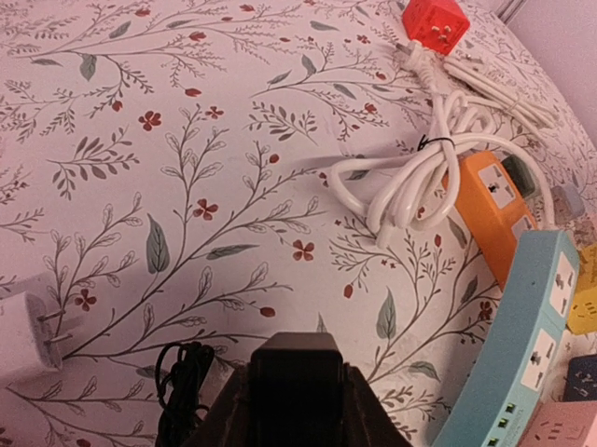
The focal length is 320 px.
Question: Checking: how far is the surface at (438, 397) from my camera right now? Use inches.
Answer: Approximately 6.6 inches.

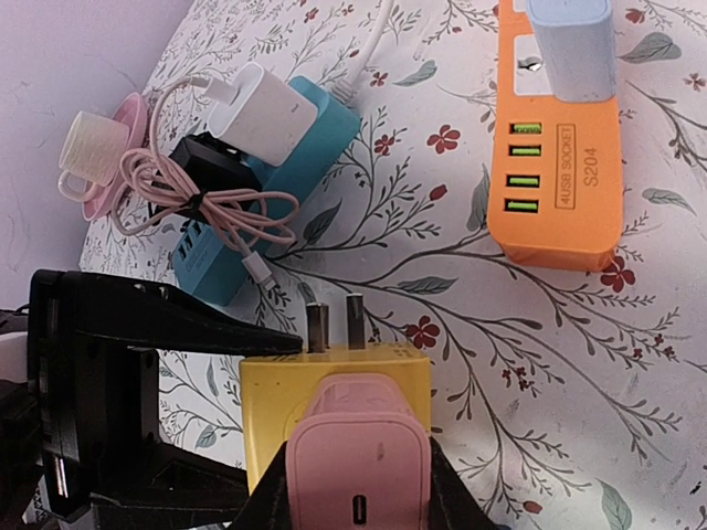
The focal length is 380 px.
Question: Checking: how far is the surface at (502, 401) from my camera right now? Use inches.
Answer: Approximately 5.5 inches.

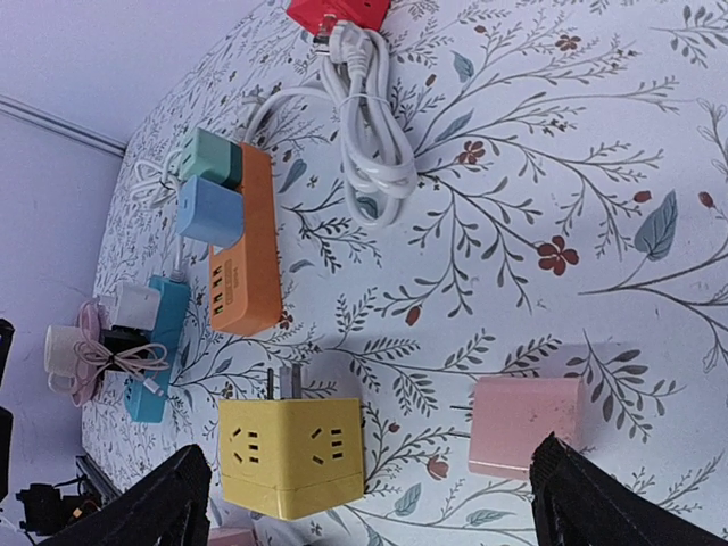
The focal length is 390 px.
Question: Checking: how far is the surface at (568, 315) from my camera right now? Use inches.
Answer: Approximately 6.0 inches.

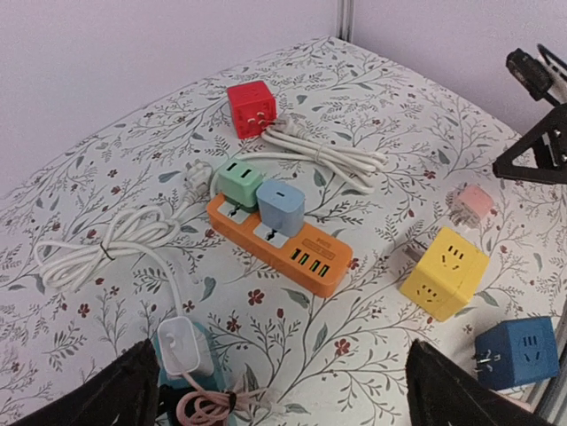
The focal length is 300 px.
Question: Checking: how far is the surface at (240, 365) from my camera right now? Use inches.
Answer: Approximately 9.7 inches.

